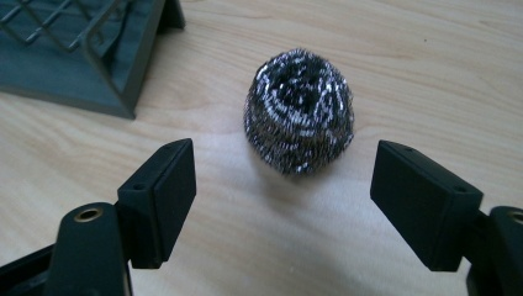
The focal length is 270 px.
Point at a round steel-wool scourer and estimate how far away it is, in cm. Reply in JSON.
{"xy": [299, 116], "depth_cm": 11.5}
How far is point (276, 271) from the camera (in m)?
0.13
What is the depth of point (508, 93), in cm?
17.5
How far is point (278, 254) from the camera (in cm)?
13.2
